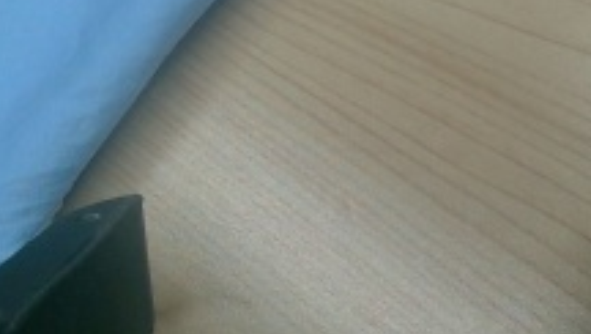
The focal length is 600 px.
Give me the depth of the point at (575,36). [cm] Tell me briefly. About 12.5 cm from the camera.
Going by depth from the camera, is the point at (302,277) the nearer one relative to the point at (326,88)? yes
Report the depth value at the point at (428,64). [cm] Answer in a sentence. It's about 12.4 cm away.
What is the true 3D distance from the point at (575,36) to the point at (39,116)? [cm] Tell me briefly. Close to 10.8 cm.
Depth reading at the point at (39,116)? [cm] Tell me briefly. 10.8 cm or so.
